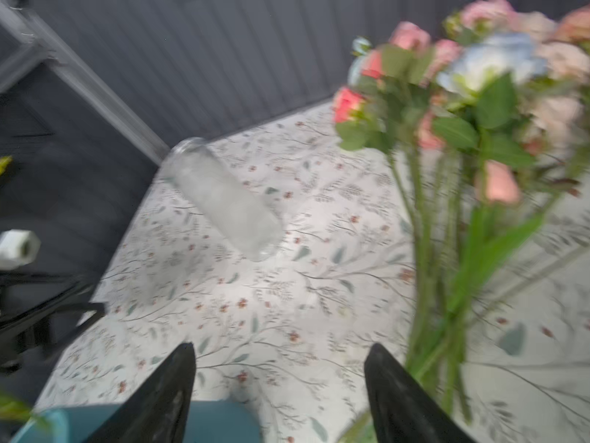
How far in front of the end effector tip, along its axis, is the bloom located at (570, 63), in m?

about 0.244 meters

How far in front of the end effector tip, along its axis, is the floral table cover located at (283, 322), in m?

about 0.188 meters

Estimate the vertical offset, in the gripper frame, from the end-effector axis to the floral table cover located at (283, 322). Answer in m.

down: 0.196 meters

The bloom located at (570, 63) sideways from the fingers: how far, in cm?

right: 31.8 centimeters

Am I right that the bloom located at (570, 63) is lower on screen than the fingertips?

no

